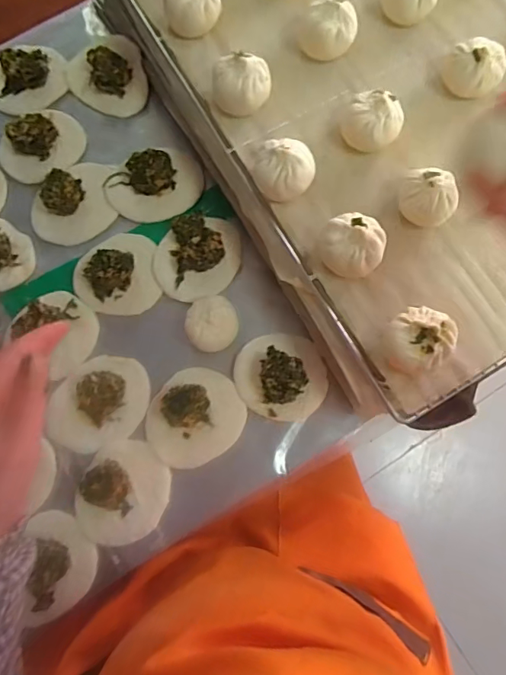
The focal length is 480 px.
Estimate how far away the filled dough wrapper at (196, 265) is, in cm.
51.0
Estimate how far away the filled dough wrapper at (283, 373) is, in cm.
47.8
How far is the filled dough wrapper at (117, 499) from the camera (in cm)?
45.2
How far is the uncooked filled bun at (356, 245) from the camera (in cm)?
41.4
